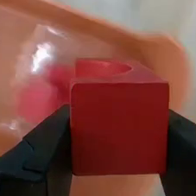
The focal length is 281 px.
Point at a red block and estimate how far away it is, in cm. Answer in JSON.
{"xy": [118, 126], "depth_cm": 8.3}
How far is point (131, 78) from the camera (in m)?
0.09
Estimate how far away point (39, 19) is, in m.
0.26
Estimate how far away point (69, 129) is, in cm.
8.3
